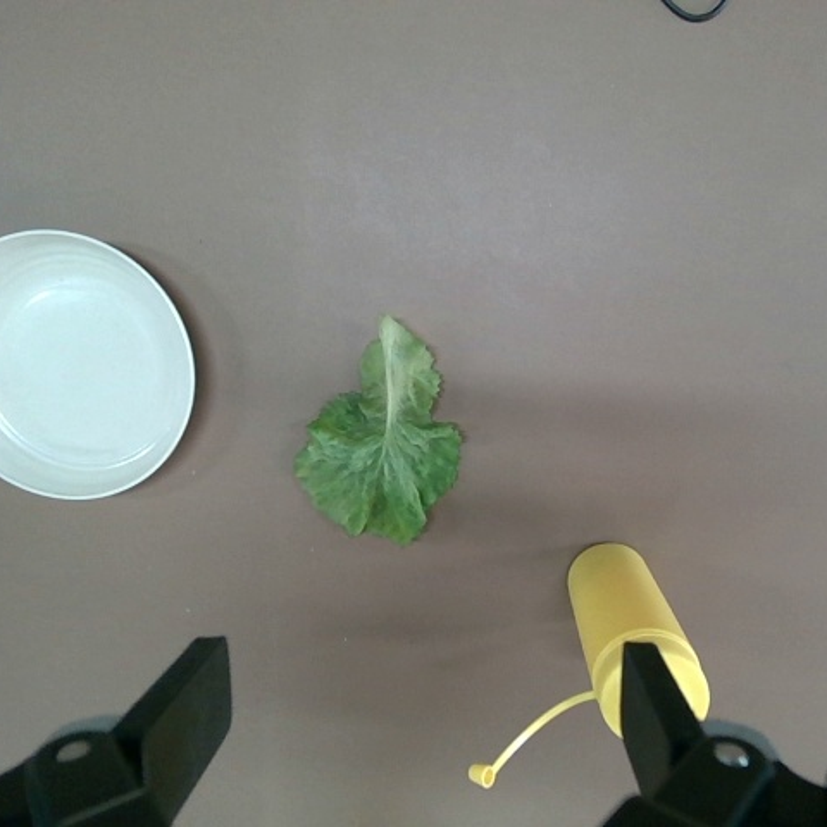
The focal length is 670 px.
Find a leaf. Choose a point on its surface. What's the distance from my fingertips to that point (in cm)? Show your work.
Where the fingertips would meet: pixel (432, 659), depth ≈ 16.4 cm
Leaf: pixel (378, 460), depth ≈ 50.3 cm
Forward = object depth − fingertip depth = 50.3 − 16.4 = 33.9 cm
Right of the fingertips ≈ -6.3 cm
Down from the fingertips ≈ -2.6 cm
Distance = √(forward² + right² + down²) = √(33.9² + (-6.3)² + (-2.6)²) = 34.6 cm
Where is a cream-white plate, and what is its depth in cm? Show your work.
Position in the image: (55, 345)
Edge pixels: (60, 231), (60, 497)
Apparent size = 497 − 231 = 266 px
True size ≈ 19.9 cm
Distance = focal length × true size / apparent size = 670 × 19.9 / 266 = 50.1 cm
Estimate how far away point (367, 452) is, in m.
0.500
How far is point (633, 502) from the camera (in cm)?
52.2
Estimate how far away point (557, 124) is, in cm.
47.2
